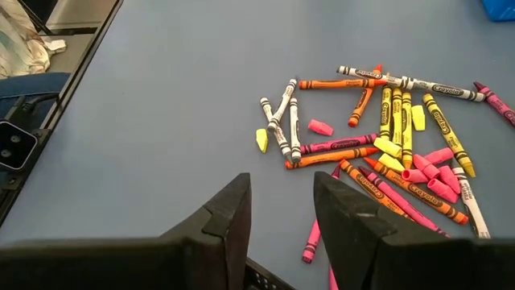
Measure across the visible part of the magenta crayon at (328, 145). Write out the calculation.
True span ≈ 7.5 cm
Endpoints: (301, 150), (376, 137)
Apparent span = √((376 - 301)² + (150 - 137)²) = 76 px
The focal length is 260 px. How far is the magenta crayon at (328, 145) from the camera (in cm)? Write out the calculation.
Distance = focal length · true span / apparent span = 260 · 7.5 / 76 = 25.7 cm
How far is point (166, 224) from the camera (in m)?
0.253
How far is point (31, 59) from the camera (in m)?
1.693
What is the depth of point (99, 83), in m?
0.367
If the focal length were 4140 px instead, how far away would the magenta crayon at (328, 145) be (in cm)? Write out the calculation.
Distance = focal length · true span / apparent span = 4140 · 7.5 / 76 = 408.6 cm
